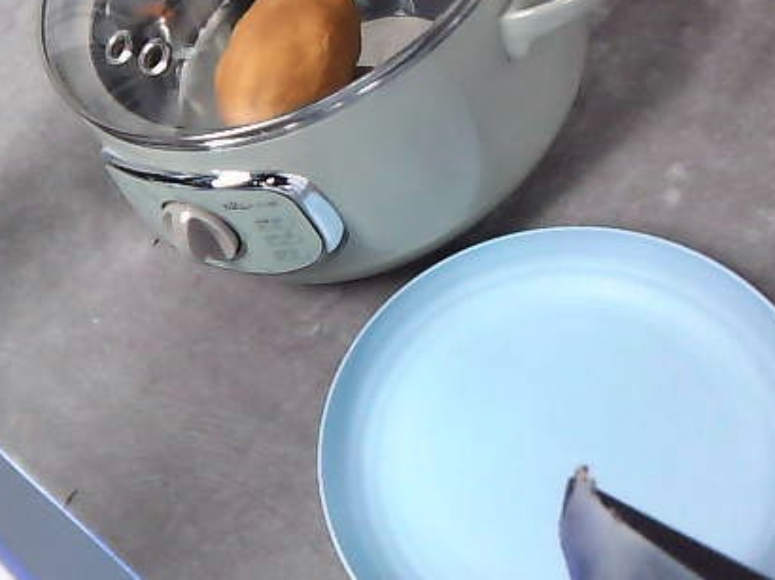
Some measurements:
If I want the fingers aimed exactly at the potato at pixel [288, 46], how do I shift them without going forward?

0.010 m to the right and 0.055 m up.

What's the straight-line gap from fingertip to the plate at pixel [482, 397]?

About 0.273 m.

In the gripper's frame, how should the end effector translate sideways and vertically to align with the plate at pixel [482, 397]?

0.098 m to the right and 0.094 m down.

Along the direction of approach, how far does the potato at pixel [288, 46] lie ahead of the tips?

About 0.300 m.

